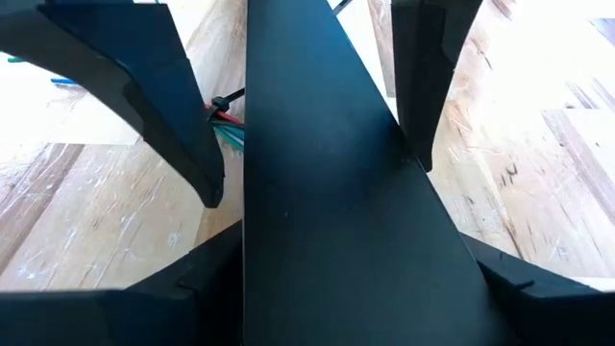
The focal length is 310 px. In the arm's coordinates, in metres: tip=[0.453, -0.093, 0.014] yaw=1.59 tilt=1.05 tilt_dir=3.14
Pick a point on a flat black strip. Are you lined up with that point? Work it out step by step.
Flat black strip: pixel (327, 192)
Where the gripper would land, going straight down: (338, 229)
Gap right in the image ≈ -0.006 m
Gap up in the image ≈ -0.007 m, after correcting for the viewing angle (in raw pixels, the point is above the landing spot)
Image right, in the arm's axes = (cos(yaw), sin(yaw)) = (cos(1.59), sin(1.59)) = (-0.019, 1.000)
Image up, in the arm's axes = (-sin(yaw), cos(yaw)) = (-1.000, -0.019)
Move = gap right × image right + gap up × image up = -0.006 × (-0.019, 1.000) + (-0.007) × (-1.000, -0.019) = (0.007, -0.006) m
Target = tip + move = (0.453, -0.093) + (0.007, -0.006) = (0.460, -0.099) m
Distance to move = √(0.007² + (-0.006)²) = 0.009 m
Lined up (within 0.02 m)? 0.009 < 0.02, so yes
